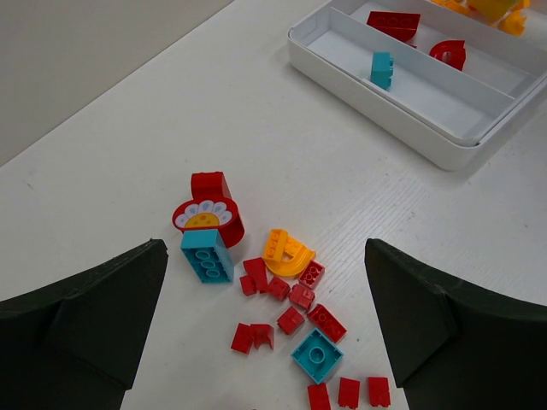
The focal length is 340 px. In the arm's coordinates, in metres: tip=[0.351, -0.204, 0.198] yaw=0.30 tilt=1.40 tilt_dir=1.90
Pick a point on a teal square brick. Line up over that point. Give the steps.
Teal square brick: at (203, 249)
Spot straight below the gripper: (301, 319)
Gap right in the picture ≈ -0.079 m
Gap up in the picture ≈ 0.054 m
Picture right, in the arm's axes = (cos(yaw), sin(yaw)) = (cos(0.30), sin(0.30)) = (0.955, 0.296)
Picture up, in the arm's axes = (-sin(yaw), cos(yaw)) = (-0.296, 0.955)
Move = gap right × picture right + gap up × picture up = -0.079 × (0.955, 0.296) + 0.054 × (-0.296, 0.955) = (-0.091, 0.028) m
Goal = tip + move = (0.351, -0.204) + (-0.091, 0.028) = (0.260, -0.176) m
Distance to move = √((-0.091)² + 0.028²) = 0.095 m
Lined up before the move (within 0.02 m)? 0.095 ≥ 0.02, so no
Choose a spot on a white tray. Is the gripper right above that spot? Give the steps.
White tray: at (447, 111)
Spot straight below the gripper: (301, 319)
Gap right in the picture ≈ 0.175 m
Gap up in the picture ≈ 0.218 m
Picture right, in the arm's axes = (cos(yaw), sin(yaw)) = (cos(0.30), sin(0.30)) = (0.955, 0.296)
Picture up, in the arm's axes = (-sin(yaw), cos(yaw)) = (-0.296, 0.955)
Move = gap right × picture right + gap up × picture up = 0.175 × (0.955, 0.296) + 0.218 × (-0.296, 0.955) = (0.103, 0.260) m
Goal = tip + move = (0.351, -0.204) + (0.103, 0.260) = (0.454, 0.056) m
Distance to move = √(0.103² + 0.260²) = 0.280 m
Lined up (within 0.02 m)? 0.280 ≥ 0.02, so no
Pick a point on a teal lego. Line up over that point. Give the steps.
Teal lego: at (382, 61)
Spot straight below the gripper: (301, 319)
Gap right in the picture ≈ 0.109 m
Gap up in the picture ≈ 0.272 m
Picture right, in the arm's axes = (cos(yaw), sin(yaw)) = (cos(0.30), sin(0.30)) = (0.955, 0.296)
Picture up, in the arm's axes = (-sin(yaw), cos(yaw)) = (-0.296, 0.955)
Move = gap right × picture right + gap up × picture up = 0.109 × (0.955, 0.296) + 0.272 × (-0.296, 0.955) = (0.024, 0.292) m
Goal = tip + move = (0.351, -0.204) + (0.024, 0.292) = (0.375, 0.088) m
Distance to move = √(0.024² + 0.292²) = 0.293 m
Lined up before the move (within 0.02 m)? 0.293 ≥ 0.02, so no
